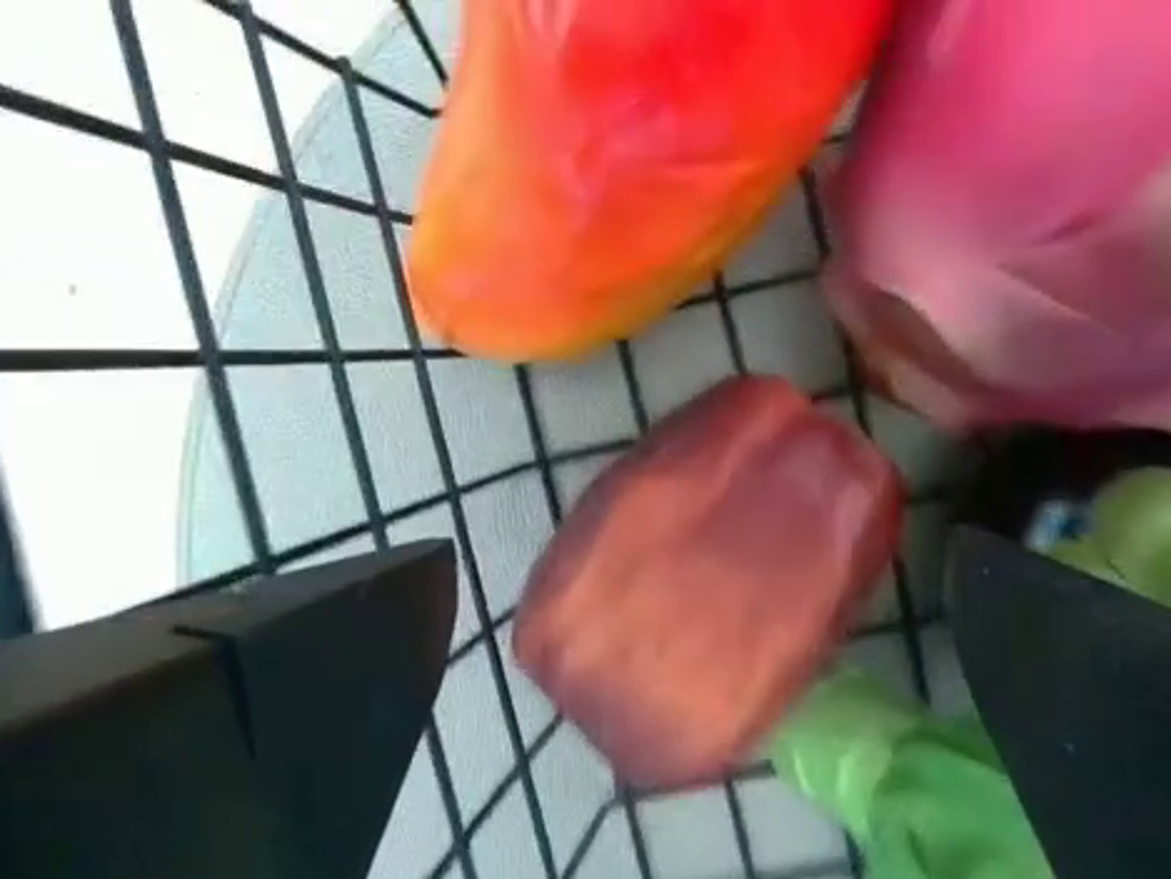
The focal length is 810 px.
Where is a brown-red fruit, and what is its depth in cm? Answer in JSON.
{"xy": [712, 600], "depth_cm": 11.9}
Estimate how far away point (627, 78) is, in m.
0.100
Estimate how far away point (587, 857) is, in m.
0.193
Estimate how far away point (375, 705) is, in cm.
8.0
